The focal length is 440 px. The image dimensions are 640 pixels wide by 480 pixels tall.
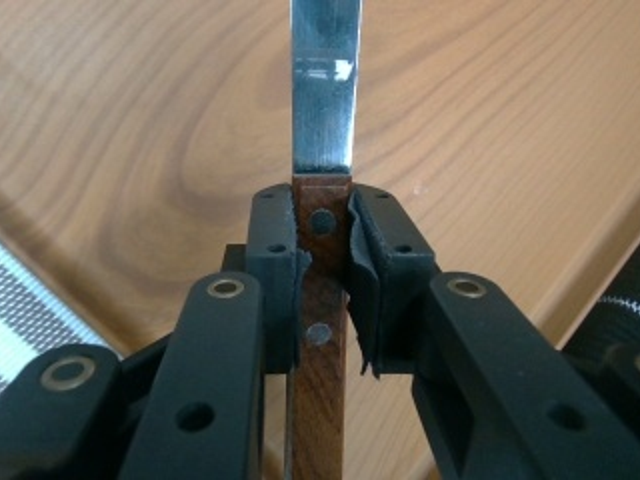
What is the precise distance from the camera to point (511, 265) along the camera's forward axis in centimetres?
18.7

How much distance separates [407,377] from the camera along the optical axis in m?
0.168

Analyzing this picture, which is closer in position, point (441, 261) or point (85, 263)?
point (85, 263)

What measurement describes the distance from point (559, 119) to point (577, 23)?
0.047m

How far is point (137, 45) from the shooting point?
135 millimetres

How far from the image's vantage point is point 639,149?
21.8 centimetres

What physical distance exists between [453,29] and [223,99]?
0.332 feet

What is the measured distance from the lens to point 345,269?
10.0 centimetres

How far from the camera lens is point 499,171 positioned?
187mm

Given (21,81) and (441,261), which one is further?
(441,261)

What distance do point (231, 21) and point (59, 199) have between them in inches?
3.23

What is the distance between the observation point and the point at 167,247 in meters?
0.137

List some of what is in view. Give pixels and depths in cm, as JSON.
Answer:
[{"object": "knife blade", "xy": [327, 91], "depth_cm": 9.3}]

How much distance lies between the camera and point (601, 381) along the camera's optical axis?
0.065m

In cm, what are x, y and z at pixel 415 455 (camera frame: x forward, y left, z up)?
(16.7, -3.6, -8.2)

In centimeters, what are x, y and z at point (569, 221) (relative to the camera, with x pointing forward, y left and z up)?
(20.0, -11.0, 0.8)

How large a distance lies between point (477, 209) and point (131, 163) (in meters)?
0.134

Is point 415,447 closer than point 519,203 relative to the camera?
Yes
